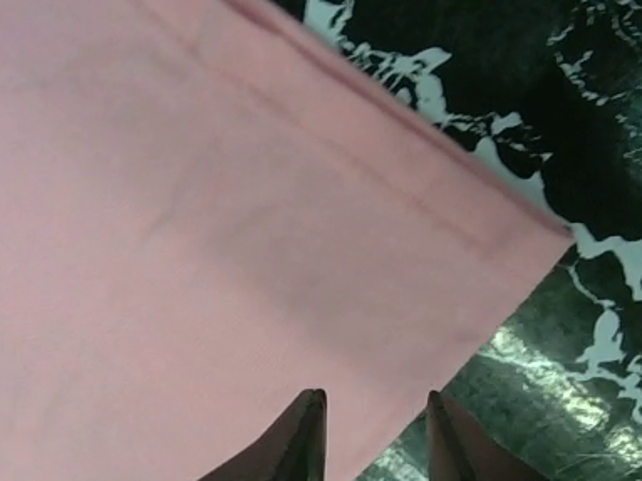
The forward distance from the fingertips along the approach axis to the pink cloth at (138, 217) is 0.089 m.
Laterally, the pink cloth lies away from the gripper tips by 0.080 m left.
